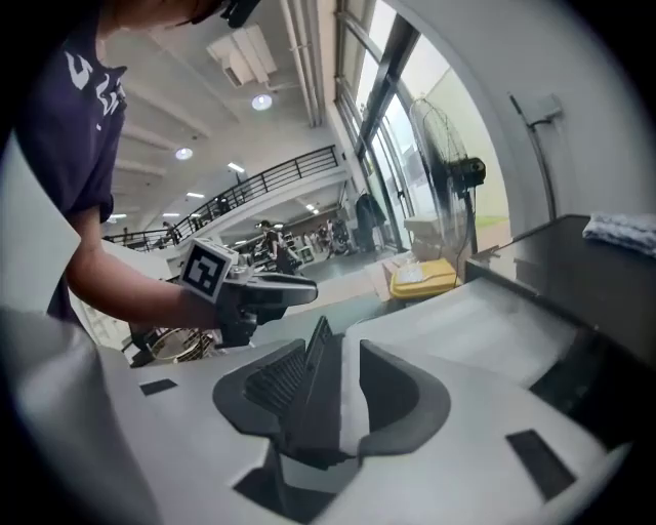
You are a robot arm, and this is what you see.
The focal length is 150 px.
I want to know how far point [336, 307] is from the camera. 2.23 m.
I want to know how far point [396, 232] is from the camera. 3.26 m.
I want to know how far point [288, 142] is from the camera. 4.43 m.
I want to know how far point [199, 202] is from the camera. 4.87 m.
